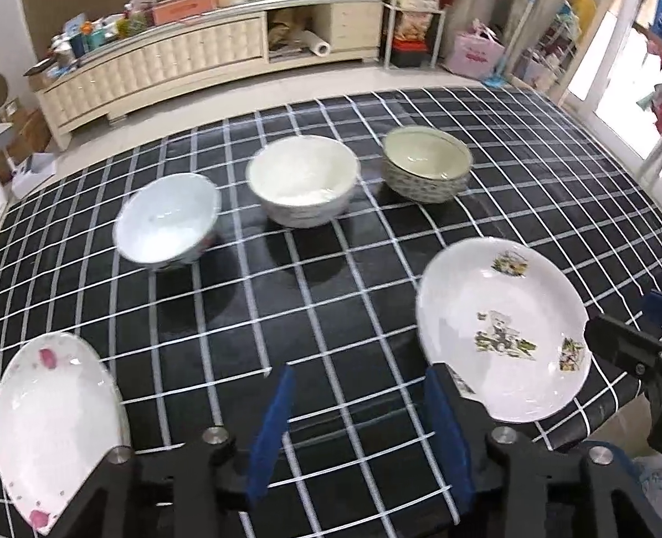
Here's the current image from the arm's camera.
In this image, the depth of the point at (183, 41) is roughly 44 inches.
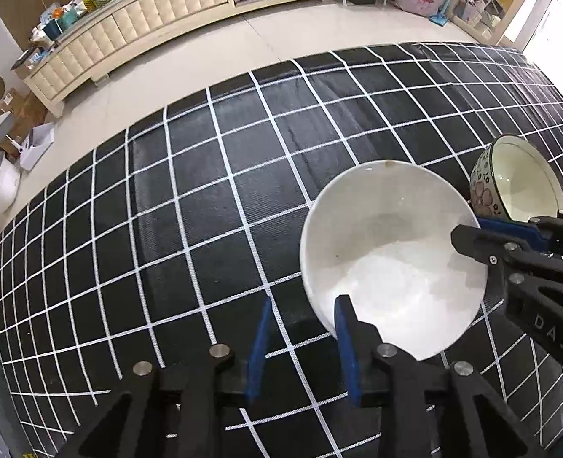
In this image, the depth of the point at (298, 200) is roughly 8 inches.
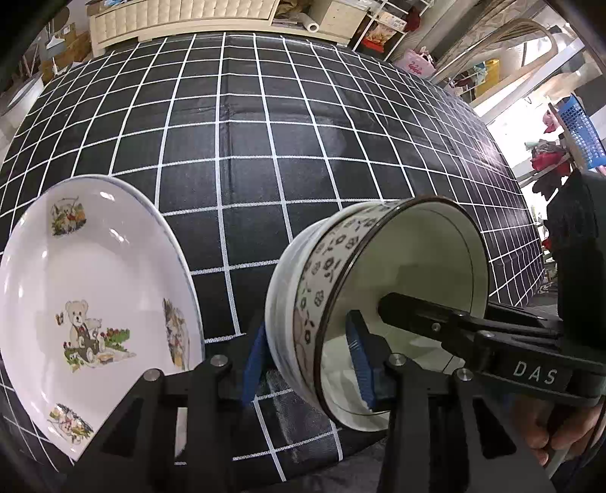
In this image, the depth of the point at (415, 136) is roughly 11 inches.
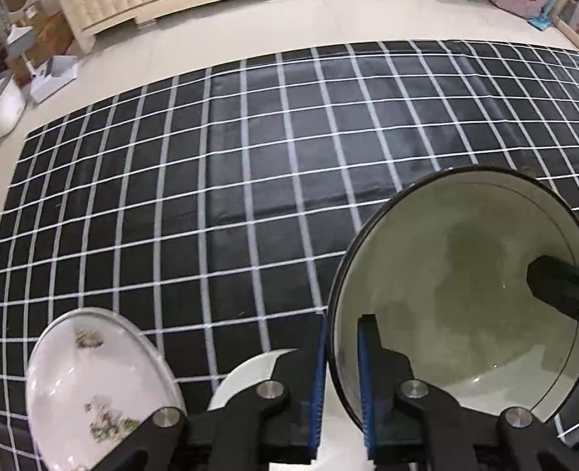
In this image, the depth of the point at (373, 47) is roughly 17 inches.
